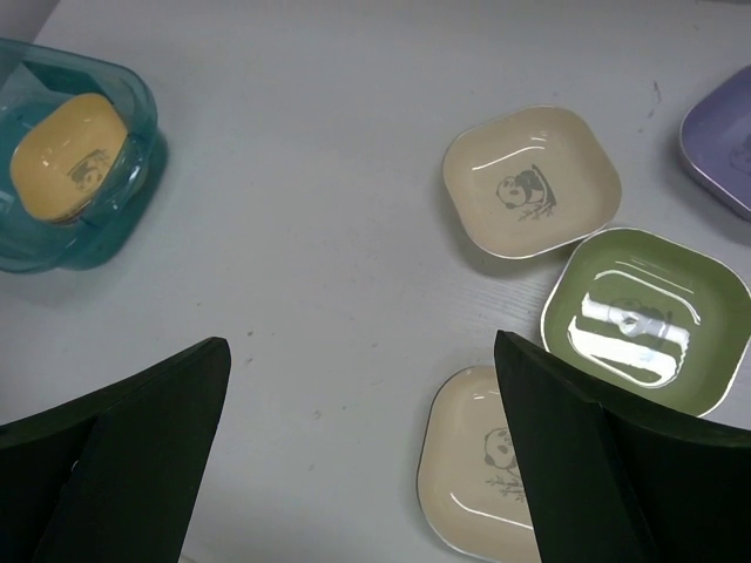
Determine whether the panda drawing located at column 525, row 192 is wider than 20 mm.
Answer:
Yes
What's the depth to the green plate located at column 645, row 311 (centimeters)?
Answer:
About 39.7 cm from the camera.
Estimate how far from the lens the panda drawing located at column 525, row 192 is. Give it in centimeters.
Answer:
It's roughly 45.4 cm from the lens.
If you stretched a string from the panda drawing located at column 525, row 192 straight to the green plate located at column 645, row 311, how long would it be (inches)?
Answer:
About 6.0 in apart.
